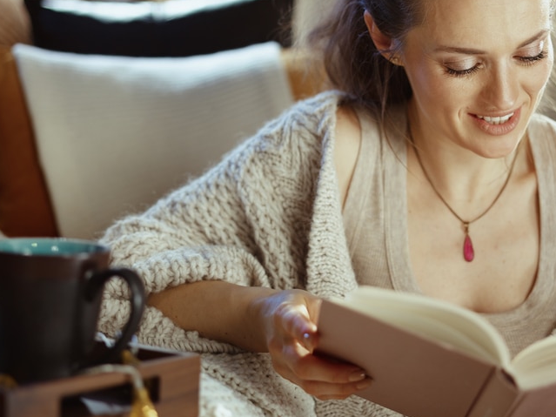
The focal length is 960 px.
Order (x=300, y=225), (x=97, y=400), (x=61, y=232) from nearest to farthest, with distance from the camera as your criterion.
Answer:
(x=97, y=400), (x=300, y=225), (x=61, y=232)

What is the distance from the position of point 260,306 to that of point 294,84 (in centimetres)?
81

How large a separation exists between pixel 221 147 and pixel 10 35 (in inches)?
20.0

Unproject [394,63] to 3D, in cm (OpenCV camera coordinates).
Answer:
(16, -20, 134)

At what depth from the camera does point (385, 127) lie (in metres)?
1.37

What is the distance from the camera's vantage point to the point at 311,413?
107 cm

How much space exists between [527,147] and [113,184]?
0.69 m

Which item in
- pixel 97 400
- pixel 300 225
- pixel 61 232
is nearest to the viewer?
pixel 97 400

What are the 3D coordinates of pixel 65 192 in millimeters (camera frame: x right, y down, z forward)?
(-359, -27, 1641)

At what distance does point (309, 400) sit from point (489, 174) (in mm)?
463

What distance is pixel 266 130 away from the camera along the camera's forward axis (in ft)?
4.42

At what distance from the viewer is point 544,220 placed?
1.30 meters

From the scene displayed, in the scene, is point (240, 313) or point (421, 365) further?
point (240, 313)

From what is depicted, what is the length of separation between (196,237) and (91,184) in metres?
0.43

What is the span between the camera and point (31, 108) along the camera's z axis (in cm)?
165

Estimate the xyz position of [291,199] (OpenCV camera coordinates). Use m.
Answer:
(0.02, -0.01, 1.29)

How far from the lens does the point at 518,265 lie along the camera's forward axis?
1299 mm

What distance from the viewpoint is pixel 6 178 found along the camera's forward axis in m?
1.66

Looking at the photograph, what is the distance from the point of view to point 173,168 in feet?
5.41

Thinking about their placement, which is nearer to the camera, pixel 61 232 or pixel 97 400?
pixel 97 400

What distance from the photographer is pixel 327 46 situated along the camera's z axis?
57.5 inches

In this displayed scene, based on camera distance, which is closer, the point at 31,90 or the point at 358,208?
the point at 358,208

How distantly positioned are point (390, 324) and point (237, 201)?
1.86 feet
